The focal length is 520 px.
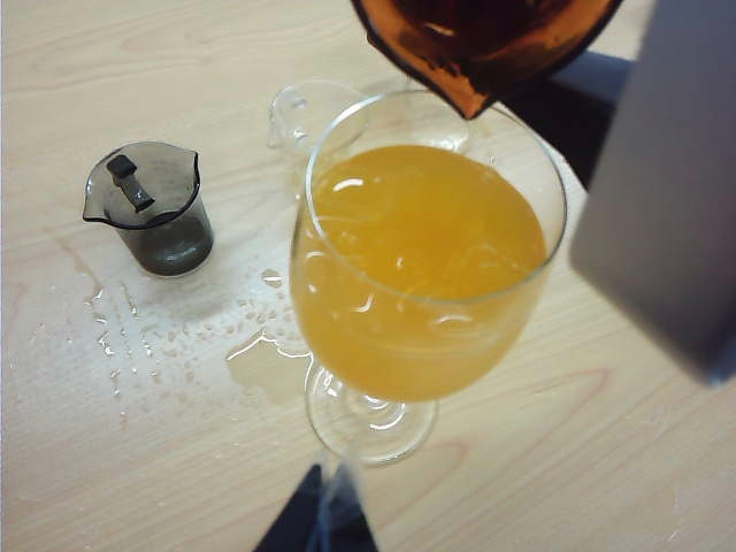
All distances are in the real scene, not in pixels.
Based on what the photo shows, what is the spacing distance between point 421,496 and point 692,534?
149mm

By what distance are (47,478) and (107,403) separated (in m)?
0.045

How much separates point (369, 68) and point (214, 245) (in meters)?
0.200

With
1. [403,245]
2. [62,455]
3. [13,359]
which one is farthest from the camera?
[13,359]

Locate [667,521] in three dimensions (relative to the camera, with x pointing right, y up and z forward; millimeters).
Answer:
(157, -133, 284)

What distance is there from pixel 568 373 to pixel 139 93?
0.363 m

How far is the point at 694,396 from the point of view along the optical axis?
319 millimetres

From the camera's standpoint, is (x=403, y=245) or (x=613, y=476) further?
(x=613, y=476)

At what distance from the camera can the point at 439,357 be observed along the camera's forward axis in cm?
13.7

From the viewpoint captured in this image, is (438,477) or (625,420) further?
(625,420)

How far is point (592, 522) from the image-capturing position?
281 millimetres

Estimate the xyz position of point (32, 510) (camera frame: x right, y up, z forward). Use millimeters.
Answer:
(-173, -117, 262)

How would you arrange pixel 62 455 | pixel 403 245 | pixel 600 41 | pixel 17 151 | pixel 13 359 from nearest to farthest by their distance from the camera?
pixel 403 245 < pixel 62 455 < pixel 13 359 < pixel 17 151 < pixel 600 41

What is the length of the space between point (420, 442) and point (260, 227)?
172 mm

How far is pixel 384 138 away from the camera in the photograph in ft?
0.511

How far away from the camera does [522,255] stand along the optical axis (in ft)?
0.471

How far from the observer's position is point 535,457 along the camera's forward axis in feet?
0.966

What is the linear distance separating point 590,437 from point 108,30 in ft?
1.522

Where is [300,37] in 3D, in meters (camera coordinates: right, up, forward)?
(-0.064, 0.201, 0.438)

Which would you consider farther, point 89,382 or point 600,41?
point 600,41

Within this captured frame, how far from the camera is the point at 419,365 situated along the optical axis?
13.9cm

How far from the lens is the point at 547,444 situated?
298 millimetres

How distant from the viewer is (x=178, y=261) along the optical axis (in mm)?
316
